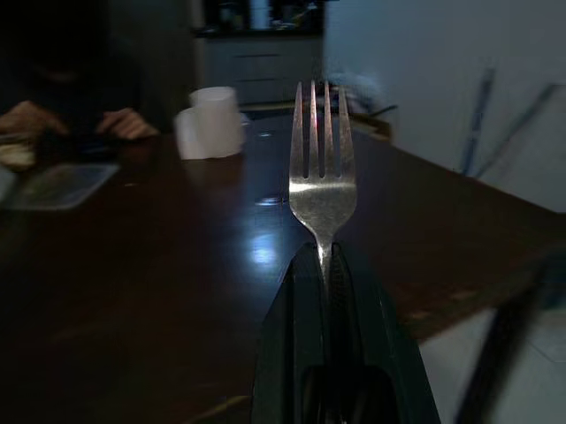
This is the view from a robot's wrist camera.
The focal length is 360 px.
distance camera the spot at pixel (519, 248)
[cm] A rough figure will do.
36 cm
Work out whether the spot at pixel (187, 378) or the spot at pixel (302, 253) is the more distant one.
the spot at pixel (187, 378)
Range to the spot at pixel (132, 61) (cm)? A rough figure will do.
85 cm
